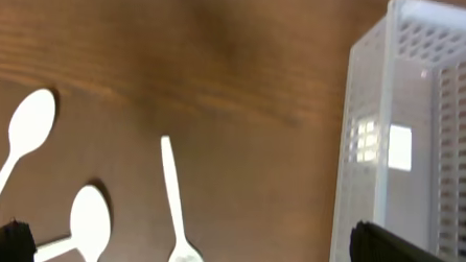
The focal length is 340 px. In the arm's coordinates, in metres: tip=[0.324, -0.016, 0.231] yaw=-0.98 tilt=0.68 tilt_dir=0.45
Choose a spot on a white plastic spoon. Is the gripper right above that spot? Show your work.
White plastic spoon: pixel (89, 219)
Where the gripper would land: (159, 209)
Offset right in the picture: about -0.066 m
Offset up in the picture: about -0.010 m
Picture right, in the arm's axes = (cos(yaw), sin(yaw)) = (cos(-0.98), sin(-0.98)) = (0.557, -0.830)
Picture up, in the arm's axes = (-sin(yaw), cos(yaw)) = (0.830, 0.557)
Move = offset right * picture right + offset up * picture up = -0.066 * (0.557, -0.830) + (-0.010) * (0.830, 0.557) = (-0.045, 0.049) m
New position = tip + move = (0.324, -0.016) + (-0.045, 0.049) = (0.279, 0.033) m
Length of the move = sqrt((-0.045)^2 + 0.049^2) = 0.067 m
Lined up (within 0.02 m)? 0.067 >= 0.02, so no
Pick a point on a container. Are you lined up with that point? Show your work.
Container: pixel (428, 177)
Where the gripper would land: (159, 209)
Offset right in the picture: about 0.282 m
Offset up in the picture: about 0.031 m
Picture right, in the arm's axes = (cos(yaw), sin(yaw)) = (cos(-0.98), sin(-0.98)) = (0.557, -0.830)
Picture up, in the arm's axes = (-sin(yaw), cos(yaw)) = (0.830, 0.557)
Move = offset right * picture right + offset up * picture up = 0.282 * (0.557, -0.830) + 0.031 * (0.830, 0.557) = (0.183, -0.217) m
New position = tip + move = (0.324, -0.016) + (0.183, -0.217) = (0.507, -0.233) m
Length of the move = sqrt(0.183^2 + (-0.217)^2) = 0.284 m
Lined up (within 0.02 m)? 0.284 >= 0.02, so no
